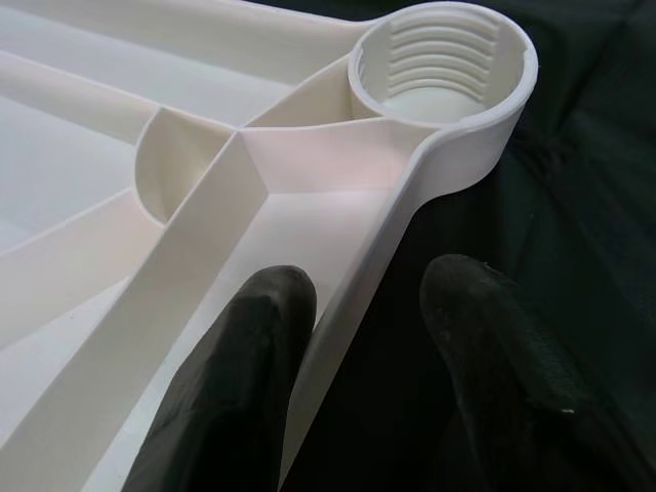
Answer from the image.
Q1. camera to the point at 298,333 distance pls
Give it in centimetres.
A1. Somewhere near 7.4 cm.

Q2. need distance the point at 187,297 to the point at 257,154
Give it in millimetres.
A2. About 54 mm apart.

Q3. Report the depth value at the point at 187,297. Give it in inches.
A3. Estimated at 5.2 in.

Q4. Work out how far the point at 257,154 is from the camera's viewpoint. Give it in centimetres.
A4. The camera is 14.6 cm from the point at 257,154.

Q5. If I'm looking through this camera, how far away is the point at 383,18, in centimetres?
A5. It's about 15.7 cm away.

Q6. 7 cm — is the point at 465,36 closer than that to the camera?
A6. no

